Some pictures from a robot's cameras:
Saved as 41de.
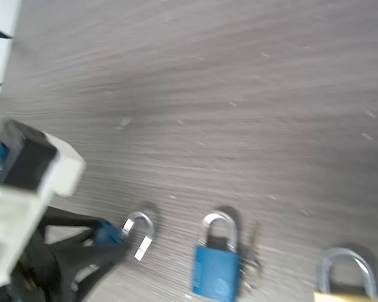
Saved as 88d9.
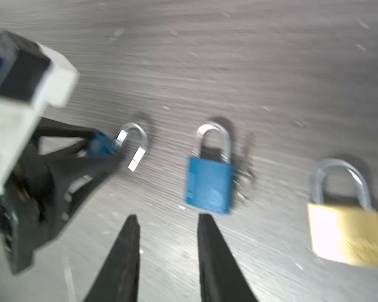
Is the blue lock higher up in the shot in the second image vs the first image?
yes
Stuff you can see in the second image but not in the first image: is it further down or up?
down
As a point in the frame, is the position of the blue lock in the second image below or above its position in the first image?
above
